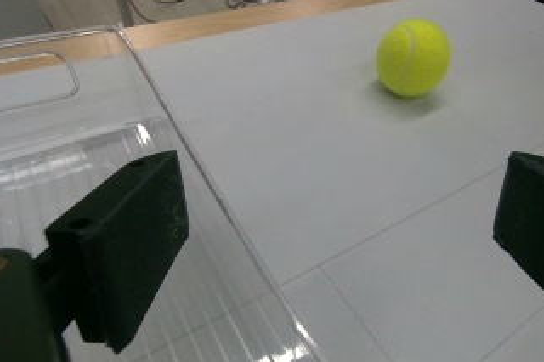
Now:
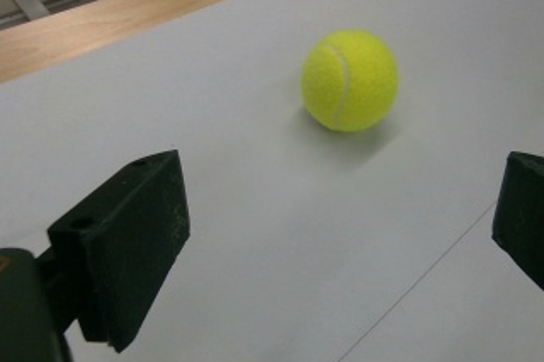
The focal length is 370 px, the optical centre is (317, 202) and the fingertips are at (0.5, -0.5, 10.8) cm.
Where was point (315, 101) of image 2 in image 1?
[387, 64]
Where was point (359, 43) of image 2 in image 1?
[425, 25]
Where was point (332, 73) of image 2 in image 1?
[402, 42]
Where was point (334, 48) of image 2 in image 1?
[405, 28]
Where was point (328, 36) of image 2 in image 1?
[403, 21]
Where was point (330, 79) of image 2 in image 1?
[400, 46]
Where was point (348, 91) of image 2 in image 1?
[413, 56]
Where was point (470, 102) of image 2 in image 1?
[508, 93]
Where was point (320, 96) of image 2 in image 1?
[391, 60]
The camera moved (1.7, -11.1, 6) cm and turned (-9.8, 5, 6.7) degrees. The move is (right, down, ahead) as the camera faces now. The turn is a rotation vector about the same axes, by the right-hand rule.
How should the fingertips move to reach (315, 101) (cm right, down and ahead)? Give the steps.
In image 1: (387, 64)
Lens distortion: small
Without the rotation = (387, 64) rotated by (9.8, -5, -6.7) degrees = (337, -18)
Shift in y = -18 − 101 = -119 px
Pixels from centre = -18 − 202 = -220 px
Depth = (focal length × move down − pixels from centre × move ahead) ÷ shift = (370 × (-11.1) − (-220) × 6) ÷ (-119) = (-4107 − (-1320)) ÷ (-119) = -2787 ÷ (-119) = 23.4 cm
Right of the camera = (x − centre x) × depth ÷ focal length = (315 − 317) × 23.4 ÷ 370 = -0.1 cm
Down from the camera = (y − centre y) × depth ÷ focal length = (101 − 202) × 23.4 ÷ 370 = -6.4 cm
Offset = (right, down, depth) − fingertips = (-0.1, -6.4, 23.4) − (0.5, -0.5, 10.8) = (-0.6, -5.9, 12.6) cm
Between the fingers? no
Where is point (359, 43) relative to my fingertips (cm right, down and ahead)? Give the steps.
In image 1: (425, 25)
Lens distortion: small
Without the rotation = (425, 25) rotated by (9.8, -5, -6.7) degrees = (373, -67)
Shift in y = -67 − 43 = -110 px
Pixels from centre = -67 − 202 = -269 px
Depth = (focal length × move down − pixels from centre × move ahead) ÷ shift = (370 × (-11.1) − (-269) × 6) ÷ (-110) = (-4107 − (-1614)) ÷ (-110) = -2493 ÷ (-110) = 22.7 cm
Right of the camera = (x − centre x) × depth ÷ focal length = (359 − 317) × 22.7 ÷ 370 = 2.6 cm
Down from the camera = (y − centre y) × depth ÷ focal length = (43 − 202) × 22.7 ÷ 370 = -9.8 cm
Offset = (right, down, depth) − fingertips = (2.6, -9.8, 22.7) − (0.5, -0.5, 10.8) = (2.1, -9.3, 11.9) cm
Between the fingers? no
